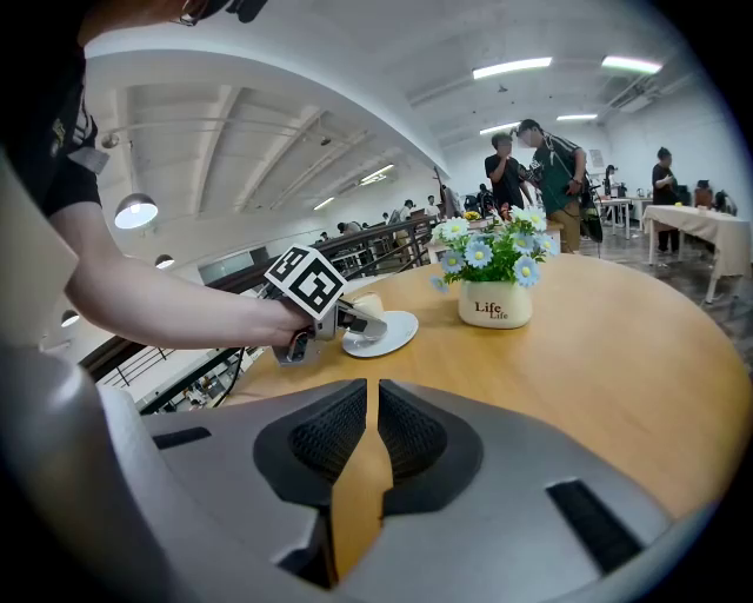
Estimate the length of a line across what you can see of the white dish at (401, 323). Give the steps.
Real size ~ 14.6 cm
Edges: (348, 354), (415, 317)
Size in pixels = sqrt((415 - 348)**2 + (354 - 317)**2) = 77 px
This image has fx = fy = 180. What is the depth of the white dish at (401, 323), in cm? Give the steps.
Depth = focal length * real size / size in pixels = 180 * 14.6 / 77 = 34.1 cm
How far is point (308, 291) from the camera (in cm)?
21.0
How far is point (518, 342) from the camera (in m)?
0.21
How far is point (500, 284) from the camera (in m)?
0.22
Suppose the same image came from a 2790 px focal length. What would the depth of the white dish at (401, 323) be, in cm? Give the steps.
Depth = focal length * real size / size in pixels = 2790 * 14.6 / 77 = 529.0 cm
